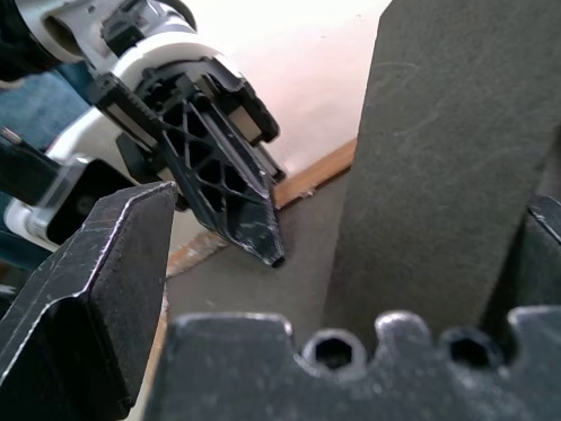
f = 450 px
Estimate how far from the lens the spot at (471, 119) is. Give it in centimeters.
8.4 cm or so.

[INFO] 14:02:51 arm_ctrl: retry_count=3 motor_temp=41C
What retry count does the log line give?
The log line gives a retry count of 3.

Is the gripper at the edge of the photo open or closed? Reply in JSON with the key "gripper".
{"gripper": "open"}

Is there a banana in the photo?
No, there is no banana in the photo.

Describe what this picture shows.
A close-up wrist view shows dark gripper parts in the foreground and a white and black robot arm with a black lattice-patterned finger reaching over a grey surface with a wood-coloured edge.

